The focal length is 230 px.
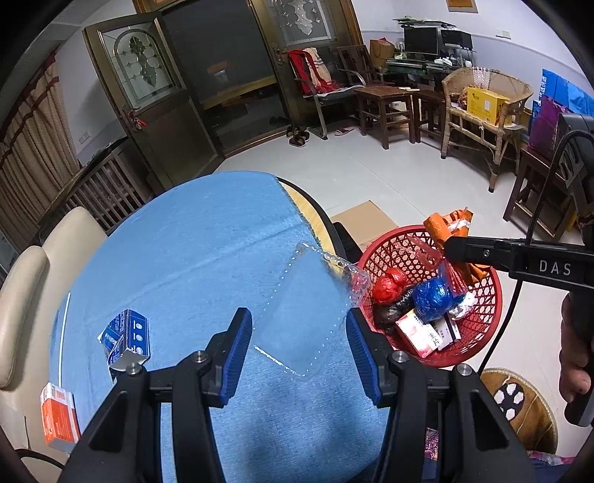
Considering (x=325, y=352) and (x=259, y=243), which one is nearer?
(x=325, y=352)

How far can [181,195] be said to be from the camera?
626 millimetres

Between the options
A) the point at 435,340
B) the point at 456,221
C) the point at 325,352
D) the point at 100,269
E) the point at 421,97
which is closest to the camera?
the point at 325,352

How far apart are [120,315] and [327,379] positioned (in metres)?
0.355

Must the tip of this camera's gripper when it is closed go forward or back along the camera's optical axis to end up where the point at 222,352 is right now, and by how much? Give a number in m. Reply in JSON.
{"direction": "back", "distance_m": 0.048}

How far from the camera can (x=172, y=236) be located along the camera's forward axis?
486mm

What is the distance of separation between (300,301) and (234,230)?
1.061ft

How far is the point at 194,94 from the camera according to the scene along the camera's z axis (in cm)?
184.2

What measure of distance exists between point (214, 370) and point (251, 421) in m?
0.191

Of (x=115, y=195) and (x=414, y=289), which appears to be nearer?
(x=414, y=289)

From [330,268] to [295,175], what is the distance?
5.804 ft

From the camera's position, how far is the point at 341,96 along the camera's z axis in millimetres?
1728

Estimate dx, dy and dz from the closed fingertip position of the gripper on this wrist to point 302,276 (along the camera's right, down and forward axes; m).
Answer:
(0.004, -0.022, 0.006)

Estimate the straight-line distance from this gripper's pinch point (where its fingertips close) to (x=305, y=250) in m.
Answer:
0.039

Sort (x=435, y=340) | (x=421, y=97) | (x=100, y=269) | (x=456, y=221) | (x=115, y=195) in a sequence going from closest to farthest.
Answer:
(x=456, y=221), (x=435, y=340), (x=100, y=269), (x=421, y=97), (x=115, y=195)

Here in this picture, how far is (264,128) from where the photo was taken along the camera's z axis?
2.640m

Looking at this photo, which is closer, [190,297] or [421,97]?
[190,297]

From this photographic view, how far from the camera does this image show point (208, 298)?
335 mm

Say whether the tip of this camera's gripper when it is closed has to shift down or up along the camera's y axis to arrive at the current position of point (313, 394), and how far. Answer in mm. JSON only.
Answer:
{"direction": "down", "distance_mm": 110}

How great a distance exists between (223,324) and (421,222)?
1177mm

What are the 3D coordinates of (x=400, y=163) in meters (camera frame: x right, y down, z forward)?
(0.804, -0.711, 1.533)

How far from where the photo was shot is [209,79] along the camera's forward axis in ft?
6.122

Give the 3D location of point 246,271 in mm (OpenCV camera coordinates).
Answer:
(-77, 25, 348)

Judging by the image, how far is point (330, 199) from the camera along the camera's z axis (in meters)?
1.458

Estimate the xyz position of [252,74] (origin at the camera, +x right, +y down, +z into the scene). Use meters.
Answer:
(-0.510, -2.095, 1.999)

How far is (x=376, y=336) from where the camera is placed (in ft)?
0.305

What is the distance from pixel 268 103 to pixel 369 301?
9.541 ft
